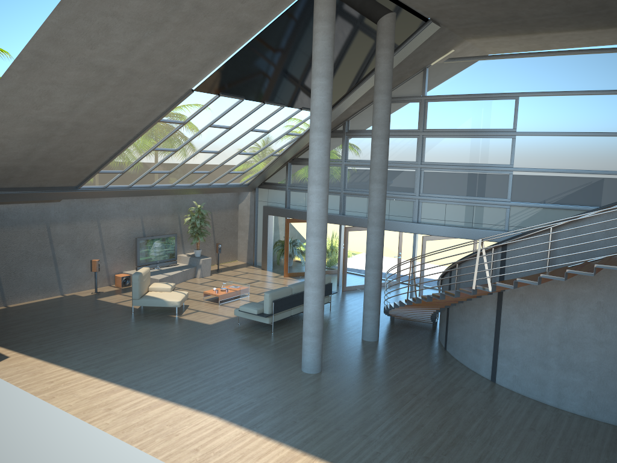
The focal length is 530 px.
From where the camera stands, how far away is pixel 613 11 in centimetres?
1088

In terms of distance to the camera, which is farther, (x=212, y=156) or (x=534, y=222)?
(x=212, y=156)

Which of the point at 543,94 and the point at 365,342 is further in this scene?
the point at 543,94

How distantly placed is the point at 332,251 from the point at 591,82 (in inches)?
369

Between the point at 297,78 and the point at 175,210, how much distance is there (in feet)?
24.6

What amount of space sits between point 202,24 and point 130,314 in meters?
7.40

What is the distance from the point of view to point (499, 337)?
9.59 meters

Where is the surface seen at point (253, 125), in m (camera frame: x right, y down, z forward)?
(-1.42, -2.75, 13.81)

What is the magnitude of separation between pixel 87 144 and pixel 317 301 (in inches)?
241

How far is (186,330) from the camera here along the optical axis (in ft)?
39.5

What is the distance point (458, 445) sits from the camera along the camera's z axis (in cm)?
750

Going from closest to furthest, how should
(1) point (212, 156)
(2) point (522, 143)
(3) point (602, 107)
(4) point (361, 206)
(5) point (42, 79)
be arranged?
(5) point (42, 79) < (3) point (602, 107) < (2) point (522, 143) < (1) point (212, 156) < (4) point (361, 206)

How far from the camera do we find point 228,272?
1843cm

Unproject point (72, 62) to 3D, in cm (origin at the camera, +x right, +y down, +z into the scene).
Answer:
(-382, -272, 862)

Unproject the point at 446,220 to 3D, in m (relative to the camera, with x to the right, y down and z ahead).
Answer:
(3.79, -0.31, 14.66)

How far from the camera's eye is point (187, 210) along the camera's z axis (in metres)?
18.2

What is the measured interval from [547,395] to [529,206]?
19.5 ft

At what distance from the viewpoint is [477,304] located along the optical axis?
10105 millimetres

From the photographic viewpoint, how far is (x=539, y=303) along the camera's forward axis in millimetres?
8896

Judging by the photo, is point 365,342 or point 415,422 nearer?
point 415,422

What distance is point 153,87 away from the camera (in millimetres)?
10262

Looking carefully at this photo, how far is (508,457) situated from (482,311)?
10.5 ft

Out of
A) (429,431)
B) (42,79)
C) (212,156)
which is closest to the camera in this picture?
(429,431)
